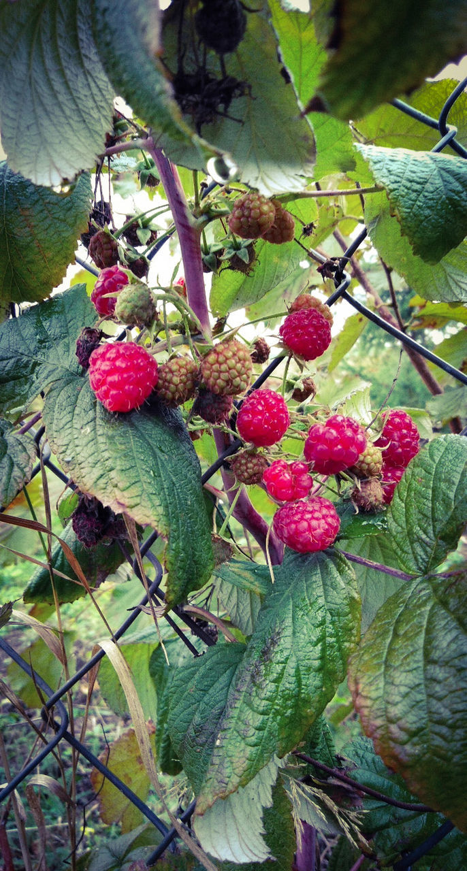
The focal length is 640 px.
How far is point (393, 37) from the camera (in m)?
0.09
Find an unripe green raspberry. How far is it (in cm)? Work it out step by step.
Pixel: (227, 369)
Edges: (218, 395), (235, 339)
Apparent span = √((235 − 218)² + (395 − 339)²) = 59 px
Real span ≈ 1.7 cm
Depth = focal length × real span ÷ apparent span = 640 × 1.7 ÷ 59 = 18.4 cm
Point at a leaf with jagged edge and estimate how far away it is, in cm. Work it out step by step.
Pixel: (286, 669)
Edges: (205, 811), (338, 555)
Apparent span = √((338 − 205)² + (811 − 555)²) = 288 px
Real span ≈ 8.4 cm
Depth = focal length × real span ÷ apparent span = 640 × 8.4 ÷ 288 = 18.7 cm
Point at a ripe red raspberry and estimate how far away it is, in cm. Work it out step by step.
Pixel: (122, 375)
Edges: (111, 345), (134, 407)
Apparent span = √((134 − 111)² + (407 − 345)²) = 66 px
Real span ≈ 1.9 cm
Depth = focal length × real span ÷ apparent span = 640 × 1.9 ÷ 66 = 18.4 cm
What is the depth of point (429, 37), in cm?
8.9
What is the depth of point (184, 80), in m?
0.14
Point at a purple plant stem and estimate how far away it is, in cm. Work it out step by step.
Pixel: (184, 235)
Edges: (150, 139), (209, 336)
Apparent span = √((209 − 150)² + (336 − 139)²) = 206 px
Real span ≈ 6.6 cm
Depth = focal length × real span ÷ apparent span = 640 × 6.6 ÷ 206 = 20.5 cm
